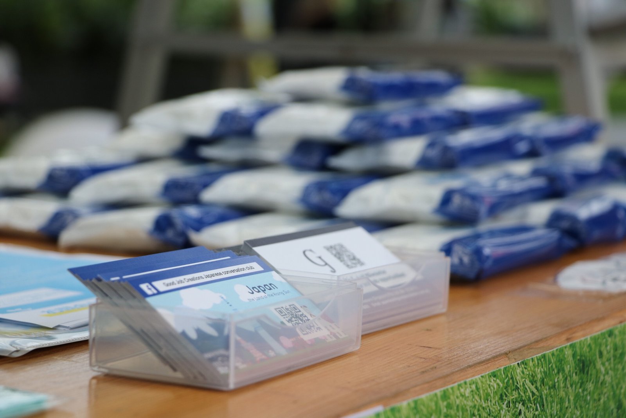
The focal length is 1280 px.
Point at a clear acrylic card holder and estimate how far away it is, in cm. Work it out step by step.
Pixel: (228, 338)
Endpoints: (89, 353), (360, 323)
Apparent size = √((360 - 89)² + (353 - 323)²) = 273 px
Real size ≈ 9.7 cm
Depth = focal length × real size / apparent size = 1280 × 9.7 / 273 = 45.5 cm
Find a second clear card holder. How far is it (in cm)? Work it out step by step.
Pixel: (399, 289)
Endpoints: (281, 272), (448, 284)
Apparent size = √((448 - 281)² + (284 - 272)²) = 167 px
Real size ≈ 7.1 cm
Depth = focal length × real size / apparent size = 1280 × 7.1 / 167 = 54.4 cm
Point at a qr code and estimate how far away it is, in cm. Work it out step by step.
Pixel: (344, 256)
Endpoints: (327, 245), (364, 265)
Apparent size = √((364 - 327)² + (265 - 245)²) = 42 px
Real size ≈ 1.7 cm
Depth = focal length × real size / apparent size = 1280 × 1.7 / 42 = 51.8 cm
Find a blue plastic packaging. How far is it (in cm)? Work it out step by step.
Pixel: (353, 122)
Endpoints: (256, 125), (461, 120)
Apparent size = √((461 - 256)² + (125 - 120)²) = 205 px
Real size ≈ 11.9 cm
Depth = focal length × real size / apparent size = 1280 × 11.9 / 205 = 74.3 cm
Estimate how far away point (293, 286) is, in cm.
48.5
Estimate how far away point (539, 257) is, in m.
0.676
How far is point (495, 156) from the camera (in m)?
0.748
